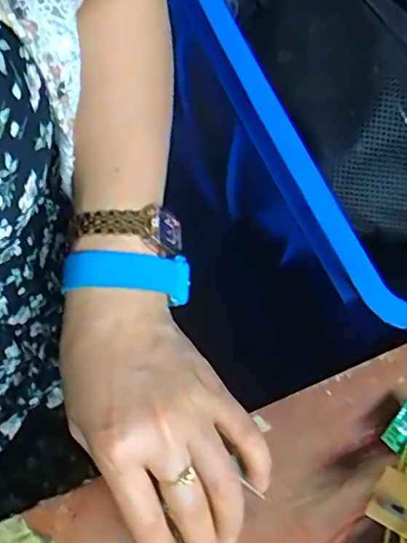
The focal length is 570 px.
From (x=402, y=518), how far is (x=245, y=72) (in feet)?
1.037

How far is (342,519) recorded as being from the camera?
31.4 centimetres

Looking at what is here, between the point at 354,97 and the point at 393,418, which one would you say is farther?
the point at 354,97

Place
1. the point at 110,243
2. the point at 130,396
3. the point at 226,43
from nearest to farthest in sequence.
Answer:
the point at 130,396 → the point at 110,243 → the point at 226,43

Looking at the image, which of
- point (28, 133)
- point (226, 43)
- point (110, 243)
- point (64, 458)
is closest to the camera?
point (28, 133)

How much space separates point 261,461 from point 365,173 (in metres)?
0.262

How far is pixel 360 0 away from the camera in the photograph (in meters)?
0.430

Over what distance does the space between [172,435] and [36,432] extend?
0.578ft

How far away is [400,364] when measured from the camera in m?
0.345

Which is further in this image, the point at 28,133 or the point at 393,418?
the point at 393,418

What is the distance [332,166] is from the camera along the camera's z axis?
0.460 meters

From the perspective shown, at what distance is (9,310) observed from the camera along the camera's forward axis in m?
0.353

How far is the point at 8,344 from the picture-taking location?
355 mm

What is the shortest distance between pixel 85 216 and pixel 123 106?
0.071m

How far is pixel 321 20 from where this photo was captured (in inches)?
17.74

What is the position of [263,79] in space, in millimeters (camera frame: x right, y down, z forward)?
(46, -145, 426)

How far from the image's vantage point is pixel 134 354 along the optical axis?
284 mm

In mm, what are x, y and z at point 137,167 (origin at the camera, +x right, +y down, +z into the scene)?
(-38, -59, 321)

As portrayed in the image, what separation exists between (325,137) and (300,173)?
75 millimetres

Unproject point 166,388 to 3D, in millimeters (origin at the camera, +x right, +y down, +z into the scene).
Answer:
(-18, 56, 276)

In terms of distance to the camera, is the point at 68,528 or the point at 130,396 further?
the point at 68,528

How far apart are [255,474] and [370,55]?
12.69 inches

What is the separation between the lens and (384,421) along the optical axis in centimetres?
33.3
